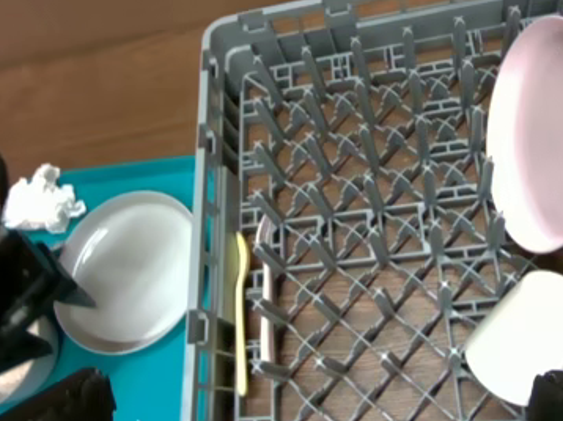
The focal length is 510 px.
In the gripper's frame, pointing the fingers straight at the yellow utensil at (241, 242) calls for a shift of 8.2 cm to the left and 17.5 cm down.
